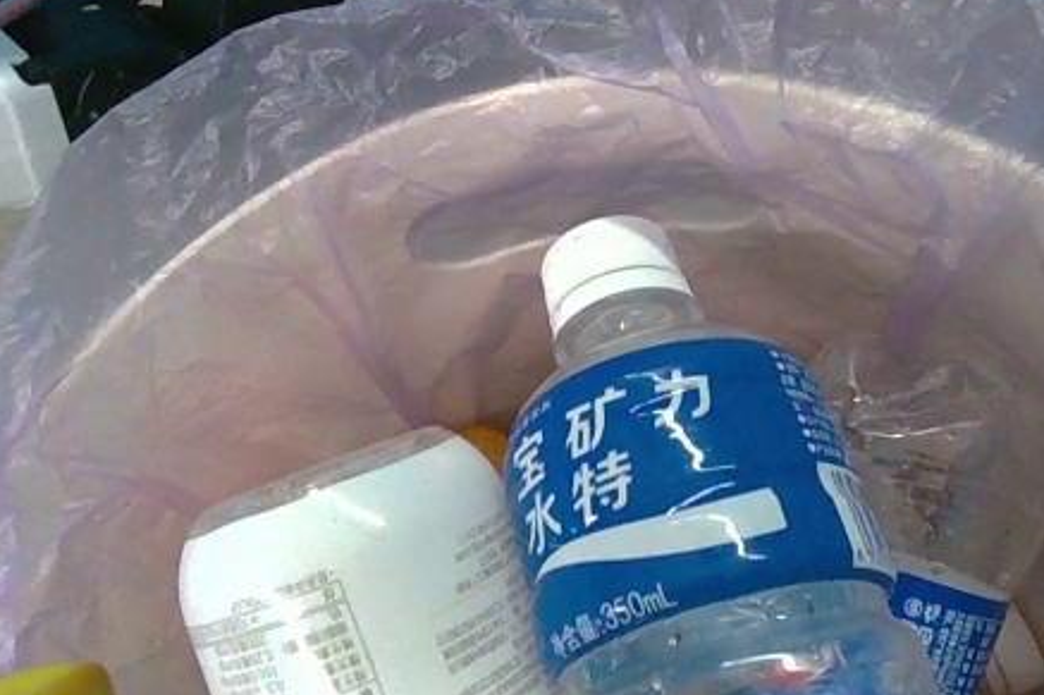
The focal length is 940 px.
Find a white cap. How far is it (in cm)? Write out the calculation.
Position in the image: (600, 259)
Opposite edges: (543, 286), (669, 247)
Apparent size = √((669 - 543)² + (286 - 247)²) = 132 px
Real size ≈ 2.8 cm
Depth = focal length · real size / apparent size = 940 · 2.8 / 132 = 19.9 cm
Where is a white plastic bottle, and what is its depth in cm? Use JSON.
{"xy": [352, 593], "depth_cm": 16.4}
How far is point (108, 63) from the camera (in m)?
0.351
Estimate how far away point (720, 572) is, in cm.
13.8
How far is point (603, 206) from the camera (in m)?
0.219
